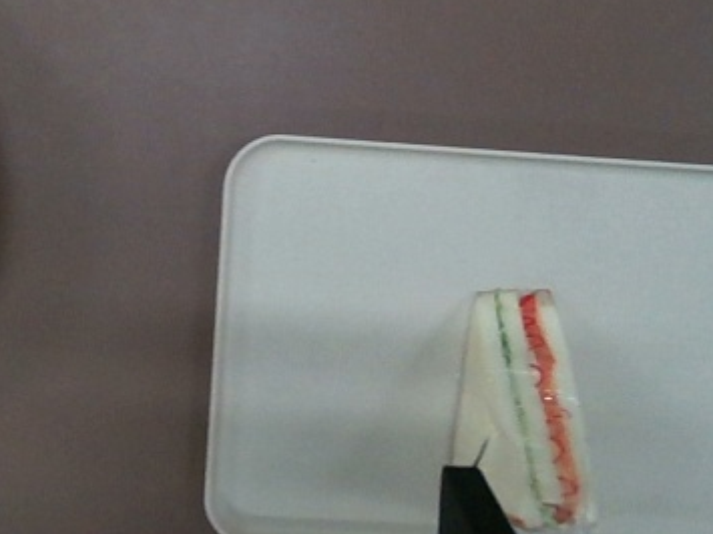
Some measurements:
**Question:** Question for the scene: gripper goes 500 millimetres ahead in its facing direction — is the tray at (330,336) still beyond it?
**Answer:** no

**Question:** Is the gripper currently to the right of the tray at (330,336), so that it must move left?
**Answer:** no

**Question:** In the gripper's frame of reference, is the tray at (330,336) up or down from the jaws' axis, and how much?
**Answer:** down 73 millimetres

